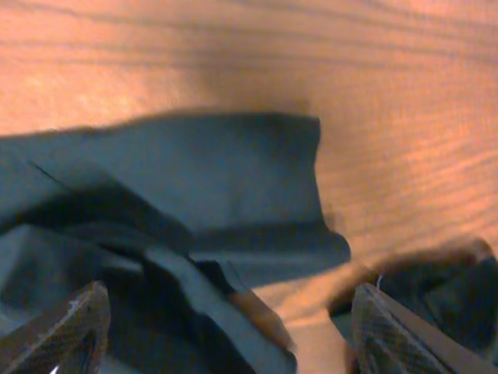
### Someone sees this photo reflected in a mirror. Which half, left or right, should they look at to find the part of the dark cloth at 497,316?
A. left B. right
A.

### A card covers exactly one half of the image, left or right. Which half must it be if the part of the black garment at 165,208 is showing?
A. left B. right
B.

